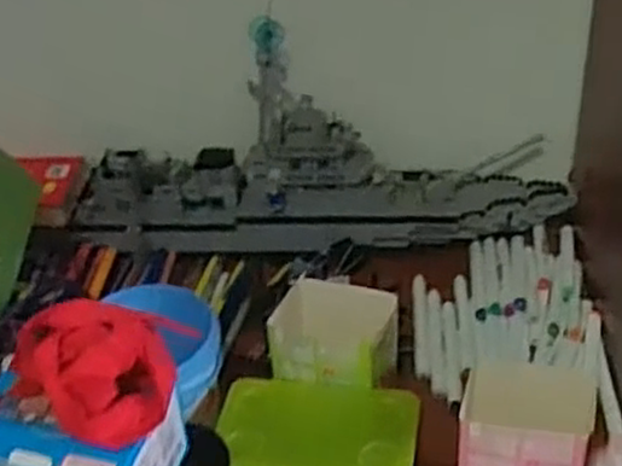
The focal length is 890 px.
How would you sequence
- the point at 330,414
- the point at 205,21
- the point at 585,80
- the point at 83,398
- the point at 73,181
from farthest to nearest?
the point at 205,21, the point at 73,181, the point at 585,80, the point at 330,414, the point at 83,398

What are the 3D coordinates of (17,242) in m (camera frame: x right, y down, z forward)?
(-0.257, 0.008, 0.787)

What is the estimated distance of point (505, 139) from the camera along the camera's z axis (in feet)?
3.40

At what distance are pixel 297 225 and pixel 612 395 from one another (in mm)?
396

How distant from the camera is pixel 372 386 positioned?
30.19 inches

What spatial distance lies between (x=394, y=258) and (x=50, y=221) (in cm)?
41.0

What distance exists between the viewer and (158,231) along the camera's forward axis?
1030mm

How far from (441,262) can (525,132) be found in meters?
0.18

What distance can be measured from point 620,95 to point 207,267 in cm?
49.5

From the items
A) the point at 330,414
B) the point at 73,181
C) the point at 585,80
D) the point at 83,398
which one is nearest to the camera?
the point at 83,398

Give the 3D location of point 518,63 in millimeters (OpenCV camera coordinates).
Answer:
(236, -193, 1009)

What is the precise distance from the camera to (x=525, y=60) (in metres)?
1.00

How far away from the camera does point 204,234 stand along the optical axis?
1.04 metres

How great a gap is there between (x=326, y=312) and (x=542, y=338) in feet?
0.79

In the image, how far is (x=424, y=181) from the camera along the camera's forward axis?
3.389 feet

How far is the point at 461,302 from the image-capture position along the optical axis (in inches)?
38.02

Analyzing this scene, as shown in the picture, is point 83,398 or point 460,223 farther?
point 460,223

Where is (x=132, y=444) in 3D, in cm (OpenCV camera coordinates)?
(-12.4, 14.7, 61.6)

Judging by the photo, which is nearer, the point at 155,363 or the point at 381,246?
the point at 155,363

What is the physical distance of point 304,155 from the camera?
1.01 meters

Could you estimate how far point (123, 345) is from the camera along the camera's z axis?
2.053ft

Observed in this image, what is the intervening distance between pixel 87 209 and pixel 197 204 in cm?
13.2

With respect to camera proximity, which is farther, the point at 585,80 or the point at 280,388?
the point at 585,80
